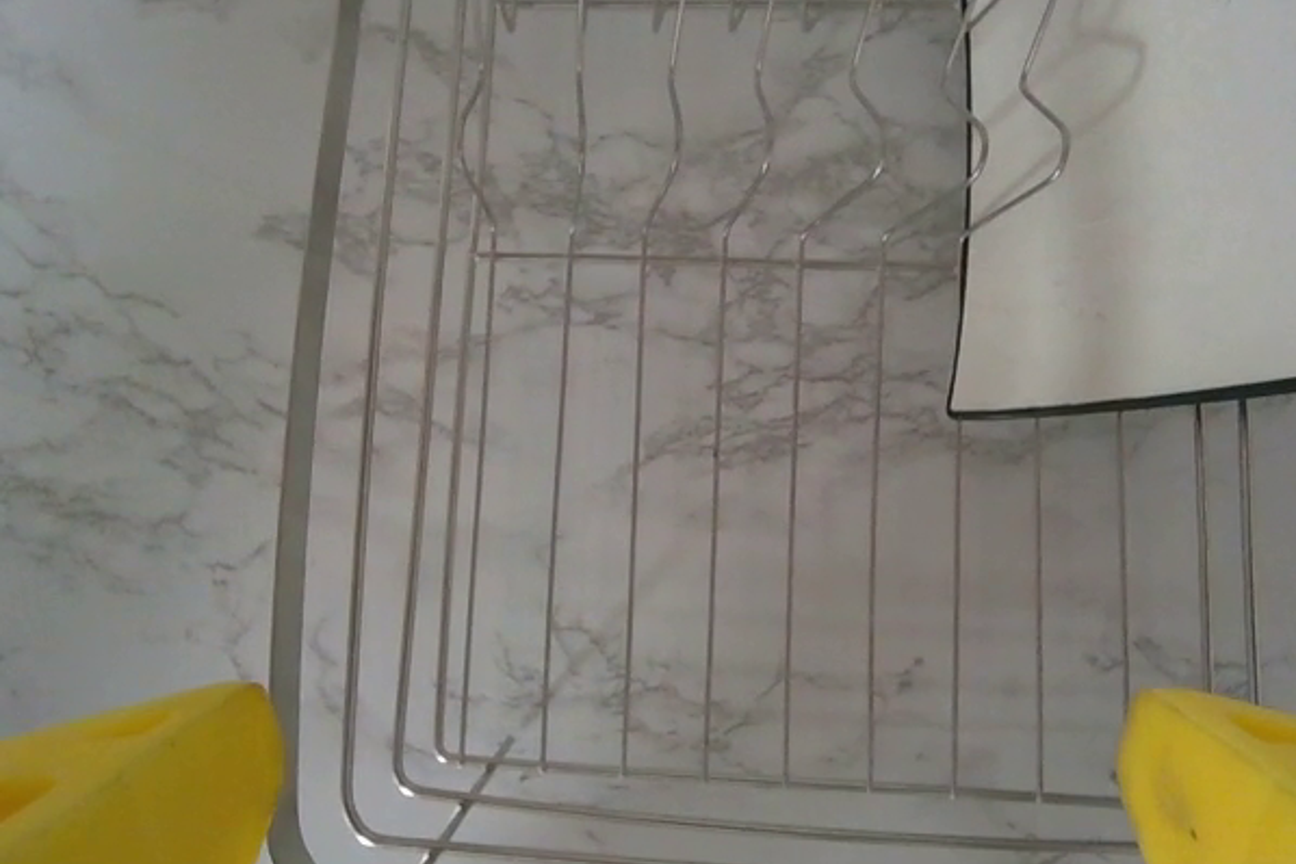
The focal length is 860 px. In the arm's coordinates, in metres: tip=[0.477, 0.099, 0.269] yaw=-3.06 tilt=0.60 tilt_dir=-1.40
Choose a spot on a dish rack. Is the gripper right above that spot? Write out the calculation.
Dish rack: pixel (657, 583)
Spot straight below the gripper: (738, 599)
Gap right in the picture: about -0.033 m
Gap up in the picture: about 0.007 m
Picture right, in the arm's axes = (cos(yaw), sin(yaw)) = (cos(-3.06), sin(-3.06)) = (-0.997, -0.082)
Picture up, in the arm's axes = (-sin(yaw), cos(yaw)) = (0.082, -0.997)
Move = gap right * picture right + gap up * picture up = -0.033 * (-0.997, -0.082) + 0.007 * (0.082, -0.997) = (0.033, -0.004) m
New position = tip + move = (0.477, 0.099) + (0.033, -0.004) = (0.510, 0.095) m
Length of the move = sqrt(0.033^2 + (-0.004)^2) = 0.033 m
Lined up (within 0.02 m)? 0.033 >= 0.02, so no
